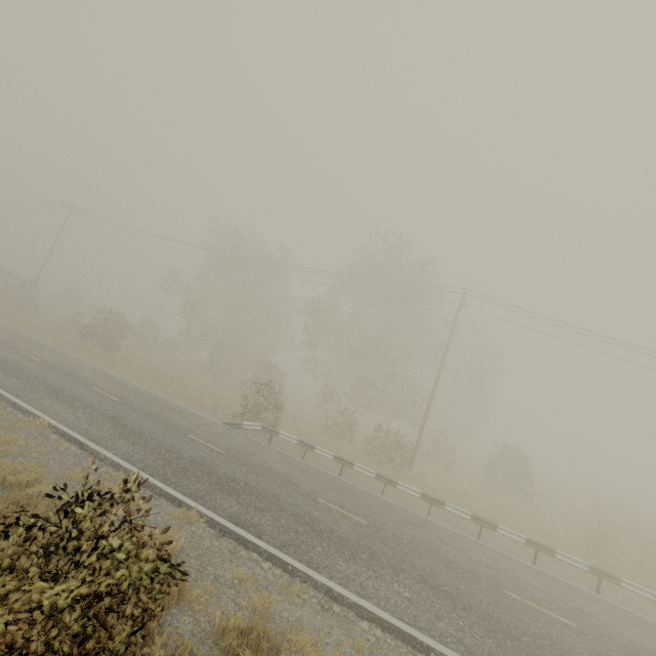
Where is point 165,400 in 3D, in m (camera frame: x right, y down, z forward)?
(-8.72, 3.88, 17.61)

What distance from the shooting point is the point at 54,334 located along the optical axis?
87.7ft

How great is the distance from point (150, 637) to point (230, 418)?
47.6 ft

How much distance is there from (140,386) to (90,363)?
14.9ft

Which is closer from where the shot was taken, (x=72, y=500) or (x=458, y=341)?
(x=72, y=500)

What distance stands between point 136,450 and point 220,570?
545 centimetres

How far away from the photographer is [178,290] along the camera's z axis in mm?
34062

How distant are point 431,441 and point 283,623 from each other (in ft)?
72.0

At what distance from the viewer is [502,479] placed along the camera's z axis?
23.3 m

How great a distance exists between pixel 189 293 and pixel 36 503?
3049 centimetres

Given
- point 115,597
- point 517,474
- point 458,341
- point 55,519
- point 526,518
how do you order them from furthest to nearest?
point 458,341
point 517,474
point 526,518
point 55,519
point 115,597

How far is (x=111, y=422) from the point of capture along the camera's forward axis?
39.0 feet

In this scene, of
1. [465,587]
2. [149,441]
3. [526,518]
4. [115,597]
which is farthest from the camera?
[526,518]

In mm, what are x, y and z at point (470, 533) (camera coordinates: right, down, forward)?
(5974, 8586, 13703)

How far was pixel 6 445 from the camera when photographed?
8297mm

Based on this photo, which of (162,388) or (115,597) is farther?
(162,388)

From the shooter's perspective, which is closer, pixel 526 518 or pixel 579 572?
pixel 579 572

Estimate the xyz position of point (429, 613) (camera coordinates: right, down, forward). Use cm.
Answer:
(227, 635, 730)

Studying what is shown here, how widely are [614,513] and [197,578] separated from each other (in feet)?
98.9

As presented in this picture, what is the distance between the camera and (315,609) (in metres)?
6.57
